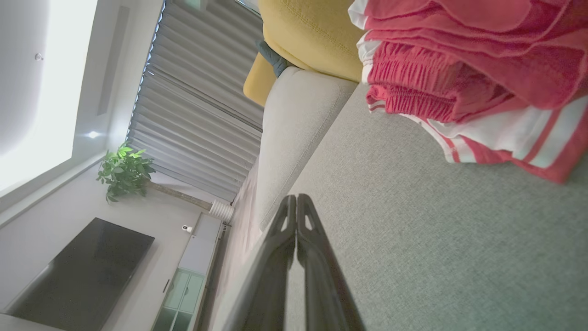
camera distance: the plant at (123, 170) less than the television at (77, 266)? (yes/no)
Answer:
No.
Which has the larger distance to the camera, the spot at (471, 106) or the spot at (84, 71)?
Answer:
The spot at (84, 71).
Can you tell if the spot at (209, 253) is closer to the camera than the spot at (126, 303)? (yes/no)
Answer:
No.
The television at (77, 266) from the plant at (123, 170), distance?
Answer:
1.41 meters.
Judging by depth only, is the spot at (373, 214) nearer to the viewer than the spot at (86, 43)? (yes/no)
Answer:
Yes.
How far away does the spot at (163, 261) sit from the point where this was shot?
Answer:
2.70 meters.
